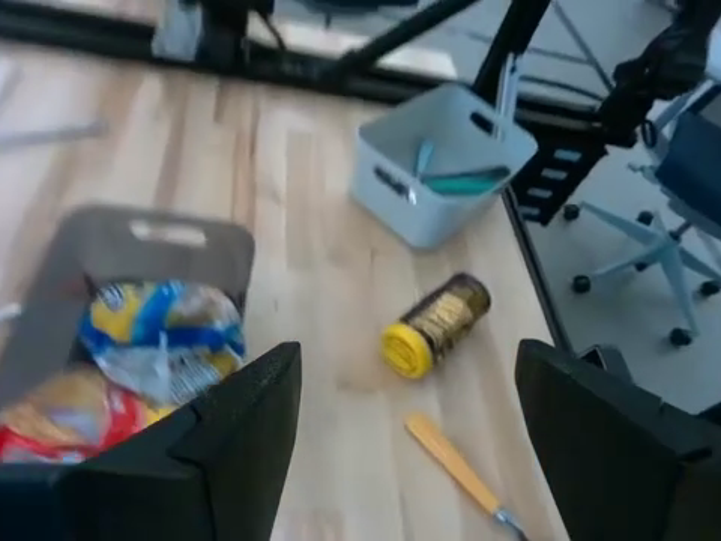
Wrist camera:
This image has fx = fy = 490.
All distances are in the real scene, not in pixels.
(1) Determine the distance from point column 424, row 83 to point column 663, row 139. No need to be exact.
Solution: Close to 1.34 meters.
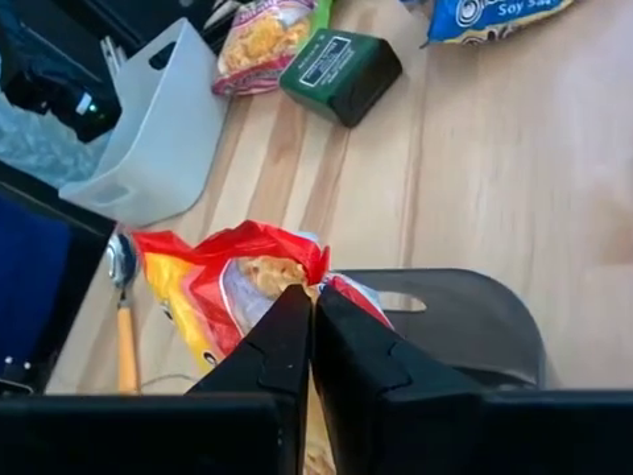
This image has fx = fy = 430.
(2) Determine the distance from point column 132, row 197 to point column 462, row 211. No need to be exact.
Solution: Close to 0.30 meters.
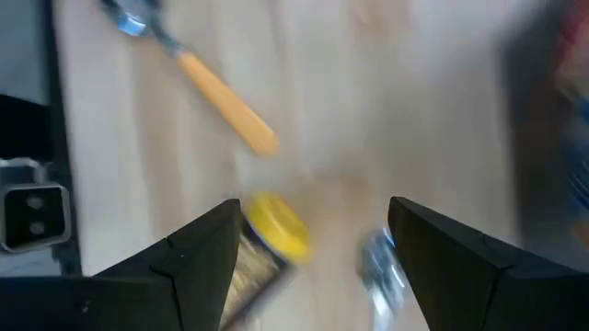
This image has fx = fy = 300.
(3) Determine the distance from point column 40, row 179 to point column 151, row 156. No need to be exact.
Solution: Close to 0.07 meters.
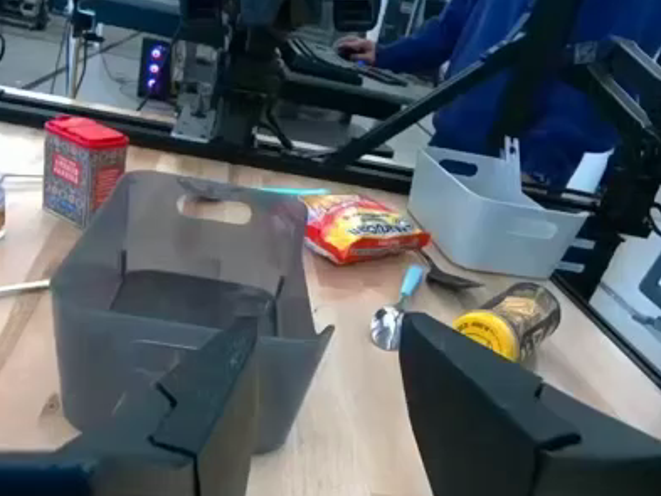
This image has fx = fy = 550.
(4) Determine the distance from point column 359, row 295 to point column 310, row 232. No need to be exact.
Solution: Close to 0.09 meters.
